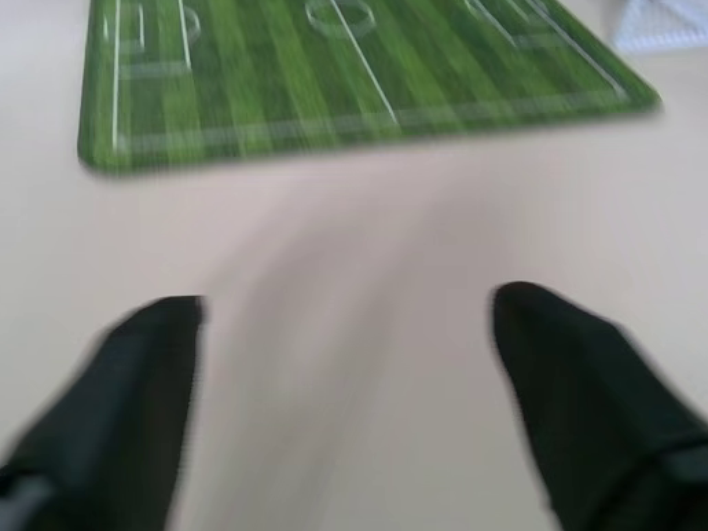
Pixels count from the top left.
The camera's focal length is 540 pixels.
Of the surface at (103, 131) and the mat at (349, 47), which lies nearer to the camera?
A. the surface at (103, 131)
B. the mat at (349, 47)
A. the surface at (103, 131)
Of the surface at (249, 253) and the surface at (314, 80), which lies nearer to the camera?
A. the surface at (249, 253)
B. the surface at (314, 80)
A. the surface at (249, 253)
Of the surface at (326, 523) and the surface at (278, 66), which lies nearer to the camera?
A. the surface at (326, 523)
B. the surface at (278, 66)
A. the surface at (326, 523)
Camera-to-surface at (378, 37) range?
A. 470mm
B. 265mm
B. 265mm
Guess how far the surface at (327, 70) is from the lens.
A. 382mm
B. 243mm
B. 243mm
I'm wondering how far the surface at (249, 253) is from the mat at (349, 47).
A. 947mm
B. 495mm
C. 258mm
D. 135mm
D. 135mm
